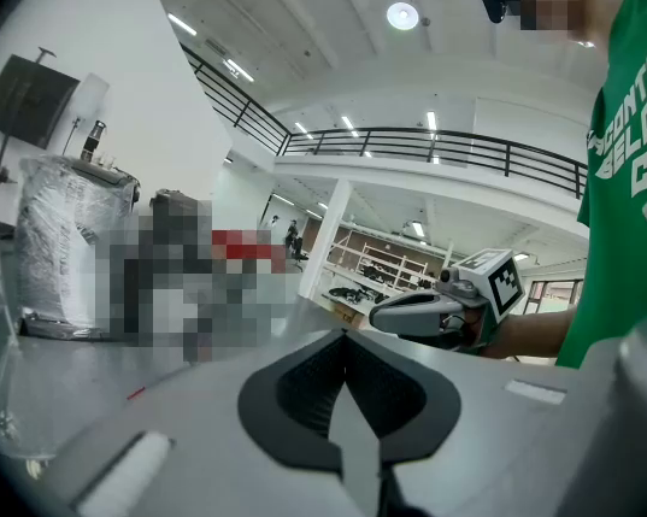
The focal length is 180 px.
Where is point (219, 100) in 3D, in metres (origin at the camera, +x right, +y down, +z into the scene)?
(-2.442, -3.450, 3.006)

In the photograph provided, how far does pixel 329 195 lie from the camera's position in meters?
5.577

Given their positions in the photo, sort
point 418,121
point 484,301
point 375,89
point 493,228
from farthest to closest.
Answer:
point 418,121, point 375,89, point 493,228, point 484,301

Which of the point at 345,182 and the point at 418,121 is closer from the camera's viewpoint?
the point at 345,182

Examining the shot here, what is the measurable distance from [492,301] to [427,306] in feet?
0.248

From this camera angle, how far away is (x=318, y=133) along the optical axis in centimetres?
401.0

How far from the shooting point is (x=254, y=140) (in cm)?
393.7

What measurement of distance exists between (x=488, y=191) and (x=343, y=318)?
2910 millimetres

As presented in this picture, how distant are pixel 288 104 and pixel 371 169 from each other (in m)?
4.749

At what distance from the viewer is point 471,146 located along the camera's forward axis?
2116 millimetres

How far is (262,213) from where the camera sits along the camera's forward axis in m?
6.081

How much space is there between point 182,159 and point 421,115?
226.95 inches

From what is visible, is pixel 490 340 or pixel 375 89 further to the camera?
pixel 375 89

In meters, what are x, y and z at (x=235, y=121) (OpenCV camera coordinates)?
(-2.119, -3.104, 3.396)

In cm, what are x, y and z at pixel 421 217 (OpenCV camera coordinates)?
(246.2, -102.4, 413.6)

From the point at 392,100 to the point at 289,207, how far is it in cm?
537.5

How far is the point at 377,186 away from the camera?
2.881 m

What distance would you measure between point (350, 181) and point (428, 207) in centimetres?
166.4

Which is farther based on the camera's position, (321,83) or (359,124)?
(359,124)

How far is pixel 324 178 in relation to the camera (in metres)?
3.584

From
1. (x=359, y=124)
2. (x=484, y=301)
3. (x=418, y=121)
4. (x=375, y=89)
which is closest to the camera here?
(x=484, y=301)

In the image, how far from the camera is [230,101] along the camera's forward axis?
9.863 ft

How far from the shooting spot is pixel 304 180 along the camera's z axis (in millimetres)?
5117
